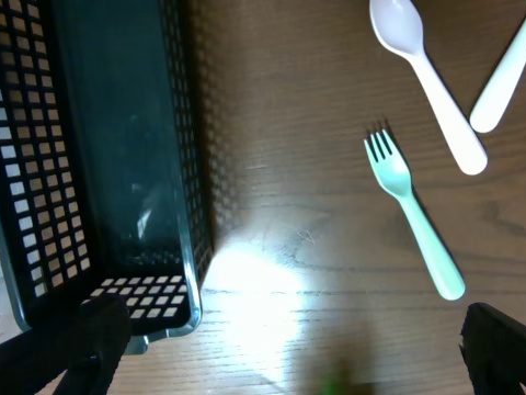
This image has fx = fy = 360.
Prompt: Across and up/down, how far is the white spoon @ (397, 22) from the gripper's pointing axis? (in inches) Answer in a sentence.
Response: The sideways and vertical offset from the gripper's axis to the white spoon @ (397, 22) is 3.0in right and 3.1in up.

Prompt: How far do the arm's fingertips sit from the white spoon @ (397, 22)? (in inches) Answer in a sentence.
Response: From the end effector fingertips to the white spoon @ (397, 22) it is 9.6in.

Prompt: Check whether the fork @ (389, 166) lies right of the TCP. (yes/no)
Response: Yes.

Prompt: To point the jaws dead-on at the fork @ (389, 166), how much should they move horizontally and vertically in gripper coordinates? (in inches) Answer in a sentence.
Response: The in-plane displacement from the gripper axis to the fork @ (389, 166) amounts to 3.0in right and 1.0in down.

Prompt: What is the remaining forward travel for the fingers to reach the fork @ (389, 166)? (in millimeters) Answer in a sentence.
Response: The remaining forward travel before the fingers are even with the fork @ (389, 166) is 196mm.

